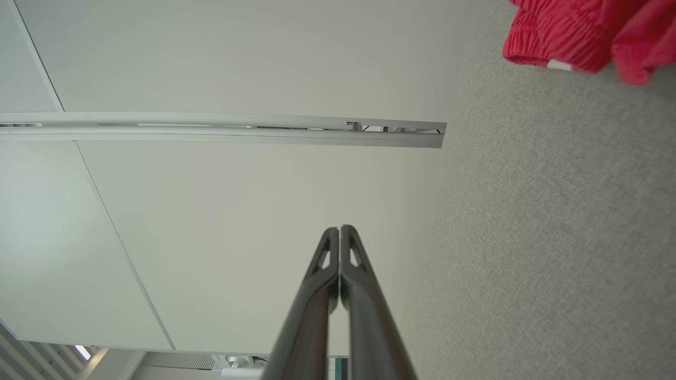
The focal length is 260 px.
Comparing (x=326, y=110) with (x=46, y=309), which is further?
(x=46, y=309)

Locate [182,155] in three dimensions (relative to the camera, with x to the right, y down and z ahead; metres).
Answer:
(-0.430, -0.149, 0.721)

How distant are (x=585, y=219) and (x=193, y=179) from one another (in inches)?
32.55

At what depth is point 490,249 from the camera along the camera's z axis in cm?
22.9

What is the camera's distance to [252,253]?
85.2cm

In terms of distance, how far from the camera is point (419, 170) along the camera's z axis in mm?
717

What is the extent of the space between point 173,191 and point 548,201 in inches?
34.00

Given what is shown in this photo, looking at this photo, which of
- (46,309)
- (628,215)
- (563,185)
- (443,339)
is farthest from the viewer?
(46,309)

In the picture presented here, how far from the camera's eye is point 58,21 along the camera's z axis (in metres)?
0.61

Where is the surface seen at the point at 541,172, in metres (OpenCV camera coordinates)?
(0.140, -0.025, 0.177)

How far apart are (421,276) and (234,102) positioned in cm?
61.1

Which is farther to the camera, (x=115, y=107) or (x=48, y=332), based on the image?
(x=48, y=332)

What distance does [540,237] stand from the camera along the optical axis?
17.5 centimetres

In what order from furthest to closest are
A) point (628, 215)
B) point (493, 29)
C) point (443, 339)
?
point (443, 339) > point (493, 29) > point (628, 215)

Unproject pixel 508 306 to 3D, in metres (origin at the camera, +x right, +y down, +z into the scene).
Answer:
(0.133, 0.076, 0.201)

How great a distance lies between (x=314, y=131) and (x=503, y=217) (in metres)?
0.55

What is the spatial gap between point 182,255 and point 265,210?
34.4 cm

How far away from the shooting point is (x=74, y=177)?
29.73 inches

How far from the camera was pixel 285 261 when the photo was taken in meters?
0.86

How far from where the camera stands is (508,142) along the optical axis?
0.21 m

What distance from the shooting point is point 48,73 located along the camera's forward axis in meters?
0.66

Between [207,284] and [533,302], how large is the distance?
96.5 cm

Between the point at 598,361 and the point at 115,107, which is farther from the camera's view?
the point at 115,107
